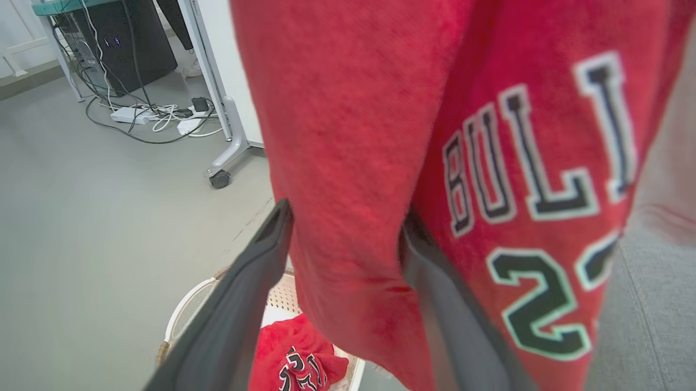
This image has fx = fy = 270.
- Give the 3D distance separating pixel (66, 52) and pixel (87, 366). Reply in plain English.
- Pixel (66, 52) and pixel (87, 366) sit about 65.7 in from each other.
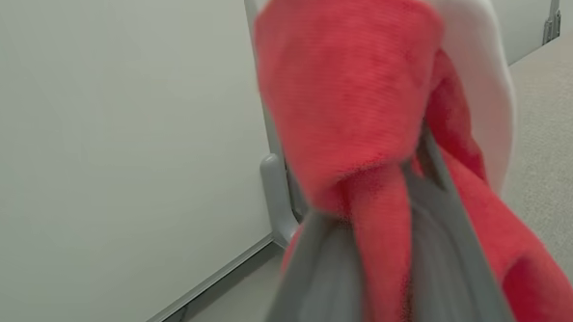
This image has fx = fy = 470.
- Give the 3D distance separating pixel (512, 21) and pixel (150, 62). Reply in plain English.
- Pixel (512, 21) and pixel (150, 62) sit about 38.5 in from each other.
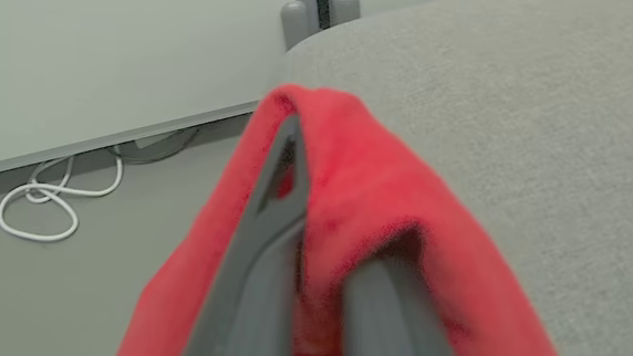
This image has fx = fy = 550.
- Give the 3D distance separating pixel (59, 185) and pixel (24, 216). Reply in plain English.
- Pixel (59, 185) and pixel (24, 216) sit about 2.6 in from each other.
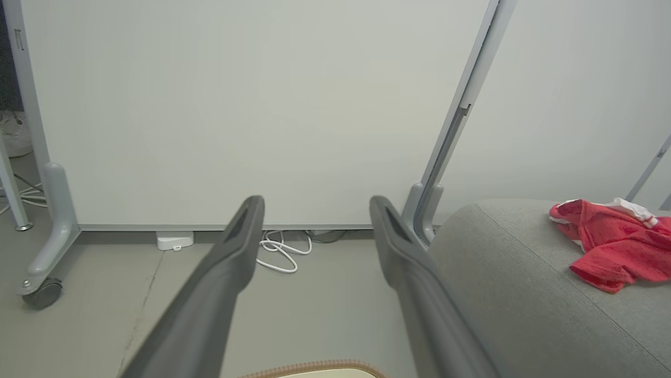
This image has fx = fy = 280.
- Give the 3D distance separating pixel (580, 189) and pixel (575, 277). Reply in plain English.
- Pixel (580, 189) and pixel (575, 277) sit about 37.9 in from each other.
